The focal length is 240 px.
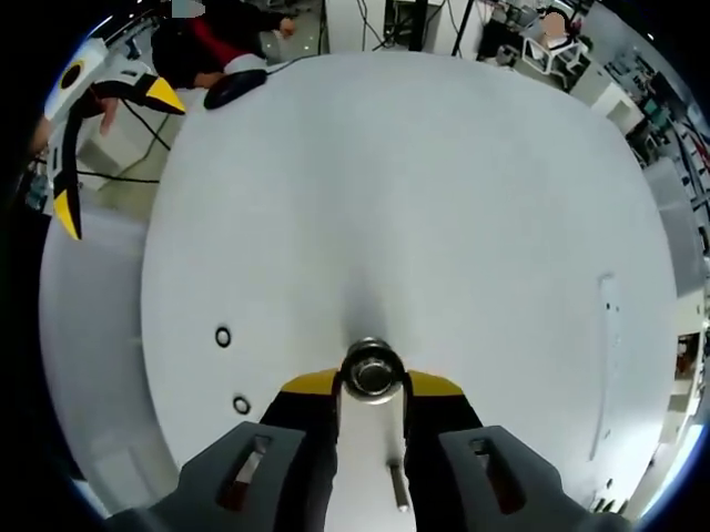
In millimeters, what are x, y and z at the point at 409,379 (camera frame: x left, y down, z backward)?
(-21, 48, -96)

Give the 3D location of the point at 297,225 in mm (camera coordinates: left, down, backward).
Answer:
(58, -41, -202)

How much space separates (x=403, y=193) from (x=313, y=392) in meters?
0.183

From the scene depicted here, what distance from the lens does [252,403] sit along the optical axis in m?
0.168

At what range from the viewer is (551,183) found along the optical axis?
0.711ft

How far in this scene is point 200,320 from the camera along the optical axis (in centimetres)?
18.3

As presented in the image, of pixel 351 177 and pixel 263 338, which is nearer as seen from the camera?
pixel 263 338

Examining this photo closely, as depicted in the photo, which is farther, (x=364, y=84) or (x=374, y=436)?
(x=364, y=84)

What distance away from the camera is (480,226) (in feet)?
0.661

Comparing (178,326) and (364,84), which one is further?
(364,84)

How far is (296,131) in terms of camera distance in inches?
8.96

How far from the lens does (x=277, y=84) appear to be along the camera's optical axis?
0.831 ft

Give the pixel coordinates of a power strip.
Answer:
[609,360]

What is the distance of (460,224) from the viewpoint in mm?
202

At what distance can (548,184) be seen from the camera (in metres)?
0.216

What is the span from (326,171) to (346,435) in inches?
9.51

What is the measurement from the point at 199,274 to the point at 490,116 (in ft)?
1.331

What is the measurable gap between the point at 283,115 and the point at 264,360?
276 mm
